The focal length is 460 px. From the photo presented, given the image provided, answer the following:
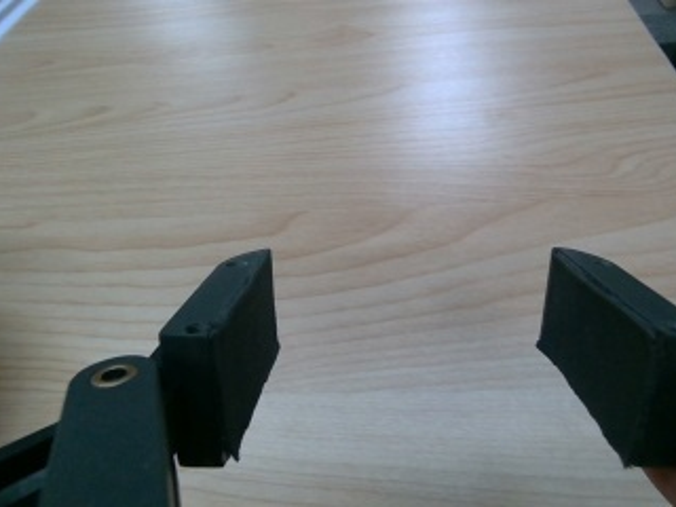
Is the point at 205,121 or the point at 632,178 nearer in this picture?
the point at 632,178

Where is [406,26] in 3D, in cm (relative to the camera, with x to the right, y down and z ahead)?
(4.6, -15.2, 30.3)

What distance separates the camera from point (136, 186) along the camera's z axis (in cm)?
24.4

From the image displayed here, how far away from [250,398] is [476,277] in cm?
12.0

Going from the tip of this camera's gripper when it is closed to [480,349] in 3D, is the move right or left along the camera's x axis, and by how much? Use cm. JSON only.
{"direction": "right", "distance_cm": 3.4}

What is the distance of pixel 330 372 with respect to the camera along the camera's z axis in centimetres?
16.6

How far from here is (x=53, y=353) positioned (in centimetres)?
19.0

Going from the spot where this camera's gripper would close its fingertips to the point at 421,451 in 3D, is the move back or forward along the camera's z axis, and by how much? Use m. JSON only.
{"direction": "forward", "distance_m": 0.034}

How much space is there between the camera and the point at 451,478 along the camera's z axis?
0.139 metres

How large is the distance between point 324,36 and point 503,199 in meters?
0.183

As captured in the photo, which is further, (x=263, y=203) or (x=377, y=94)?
(x=377, y=94)

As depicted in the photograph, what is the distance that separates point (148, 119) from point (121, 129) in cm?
1.7

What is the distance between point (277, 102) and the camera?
0.271 m

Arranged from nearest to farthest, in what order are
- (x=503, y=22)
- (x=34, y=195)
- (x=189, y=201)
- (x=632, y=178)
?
(x=632, y=178)
(x=189, y=201)
(x=34, y=195)
(x=503, y=22)

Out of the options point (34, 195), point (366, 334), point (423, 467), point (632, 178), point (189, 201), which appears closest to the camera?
point (423, 467)

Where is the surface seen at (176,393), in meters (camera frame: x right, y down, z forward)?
(-0.025, 0.022, 0.073)

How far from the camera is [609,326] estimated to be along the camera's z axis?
0.074 m

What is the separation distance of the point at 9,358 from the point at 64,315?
24 mm

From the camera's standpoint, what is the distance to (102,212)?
237 mm

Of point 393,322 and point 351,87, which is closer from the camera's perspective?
point 393,322

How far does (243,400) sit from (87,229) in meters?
0.186

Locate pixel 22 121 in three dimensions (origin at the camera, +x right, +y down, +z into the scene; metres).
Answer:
(-0.195, -0.082, 0.299)

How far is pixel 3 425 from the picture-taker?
0.174 metres

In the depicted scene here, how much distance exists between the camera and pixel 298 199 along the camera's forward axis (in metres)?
0.221

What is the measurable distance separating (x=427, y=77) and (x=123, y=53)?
8.60 inches

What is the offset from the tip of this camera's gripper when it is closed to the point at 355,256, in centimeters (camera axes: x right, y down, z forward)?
(-1.0, -0.5, 8.4)

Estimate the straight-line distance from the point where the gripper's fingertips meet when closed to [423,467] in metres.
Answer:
0.069
